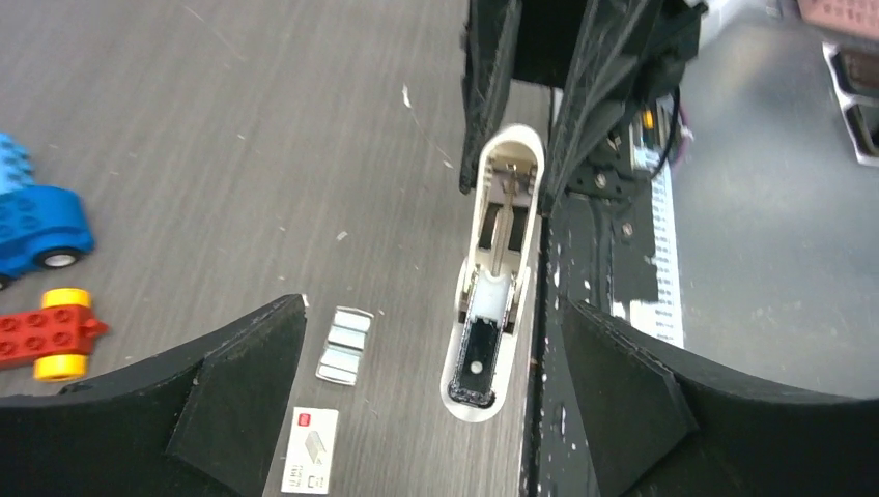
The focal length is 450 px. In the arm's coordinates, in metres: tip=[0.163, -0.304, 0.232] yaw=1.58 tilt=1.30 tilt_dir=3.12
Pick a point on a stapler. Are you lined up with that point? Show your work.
Stapler: pixel (489, 273)
Spot straight below the gripper: (402, 390)
Gap right in the image ≈ 0.024 m
Gap up in the image ≈ 0.018 m
Image right, in the arm's axes = (cos(yaw), sin(yaw)) = (cos(1.58), sin(1.58)) = (-0.009, 1.000)
Image up, in the arm's axes = (-sin(yaw), cos(yaw)) = (-1.000, -0.009)
Move = gap right · image right + gap up · image up = 0.024 · (-0.009, 1.000) + 0.018 · (-1.000, -0.009) = (-0.018, 0.024) m
Goal = tip + move = (0.163, -0.304) + (-0.018, 0.024) = (0.145, -0.280) m
Distance to move = √((-0.018)² + 0.024²) = 0.030 m
Lined up (within 0.02 m)? 0.030 ≥ 0.02, so no
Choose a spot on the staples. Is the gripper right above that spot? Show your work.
Staples: pixel (345, 345)
Spot straight below the gripper: (402, 390)
Gap right in the image ≈ -0.046 m
Gap up in the image ≈ 0.031 m
Image right, in the arm's axes = (cos(yaw), sin(yaw)) = (cos(1.58), sin(1.58)) = (-0.009, 1.000)
Image up, in the arm's axes = (-sin(yaw), cos(yaw)) = (-1.000, -0.009)
Move = gap right · image right + gap up · image up = -0.046 · (-0.009, 1.000) + 0.031 · (-1.000, -0.009) = (-0.031, -0.046) m
Goal = tip + move = (0.163, -0.304) + (-0.031, -0.046) = (0.132, -0.350) m
Distance to move = √((-0.031)² + (-0.046)²) = 0.055 m
Lined up (within 0.02 m)? 0.055 ≥ 0.02, so no
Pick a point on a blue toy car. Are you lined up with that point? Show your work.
Blue toy car: pixel (36, 222)
Spot straight below the gripper: (402, 390)
Gap right in the image ≈ -0.270 m
Gap up in the image ≈ 0.107 m
Image right, in the arm's axes = (cos(yaw), sin(yaw)) = (cos(1.58), sin(1.58)) = (-0.009, 1.000)
Image up, in the arm's axes = (-sin(yaw), cos(yaw)) = (-1.000, -0.009)
Move = gap right · image right + gap up · image up = -0.270 · (-0.009, 1.000) + 0.107 · (-1.000, -0.009) = (-0.105, -0.271) m
Goal = tip + move = (0.163, -0.304) + (-0.105, -0.271) = (0.058, -0.575) m
Distance to move = √((-0.105)² + (-0.271)²) = 0.291 m
Lined up (within 0.02 m)? 0.291 ≥ 0.02, so no
